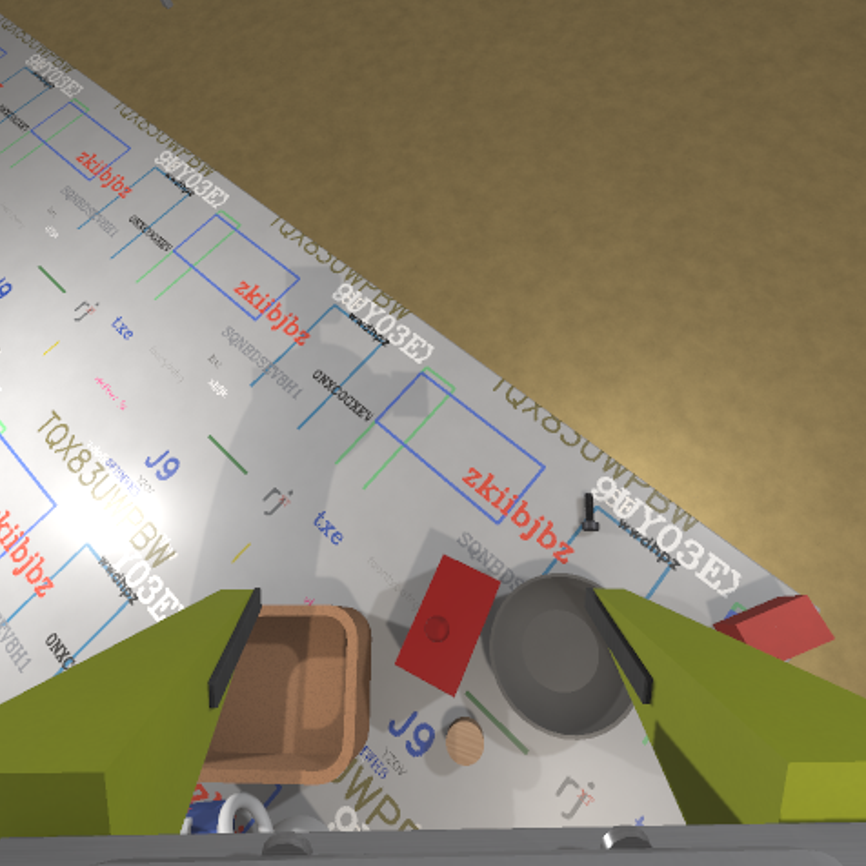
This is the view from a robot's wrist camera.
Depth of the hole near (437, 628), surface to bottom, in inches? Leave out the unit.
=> 0.2
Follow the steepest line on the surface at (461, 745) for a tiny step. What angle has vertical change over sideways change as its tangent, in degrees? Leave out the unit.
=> 0
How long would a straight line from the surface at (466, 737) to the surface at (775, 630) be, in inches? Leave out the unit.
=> 9.9
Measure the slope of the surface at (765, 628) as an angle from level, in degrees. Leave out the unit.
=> 0
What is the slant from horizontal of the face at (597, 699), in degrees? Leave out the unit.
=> 44
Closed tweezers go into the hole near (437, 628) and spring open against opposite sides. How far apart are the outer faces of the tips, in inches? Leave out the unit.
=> 0.8
